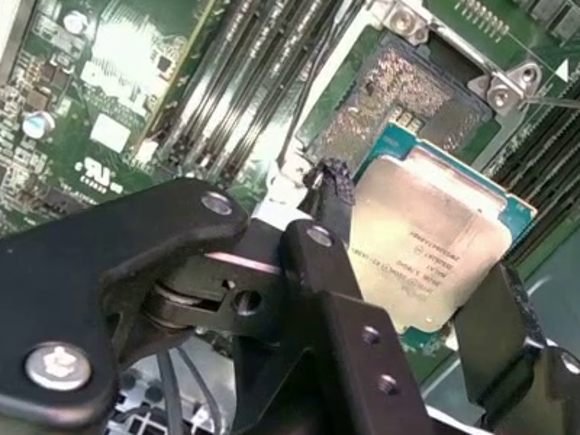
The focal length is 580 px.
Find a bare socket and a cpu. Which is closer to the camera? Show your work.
Bare socket: at (395, 94), depth ≈ 22.1 cm
Cpu: at (424, 239), depth ≈ 15.1 cm
Comparison: 15.1 < 22.1
Closer to the camera: cpu
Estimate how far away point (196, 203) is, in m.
0.105
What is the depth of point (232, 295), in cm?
10.6
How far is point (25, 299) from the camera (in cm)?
6.8
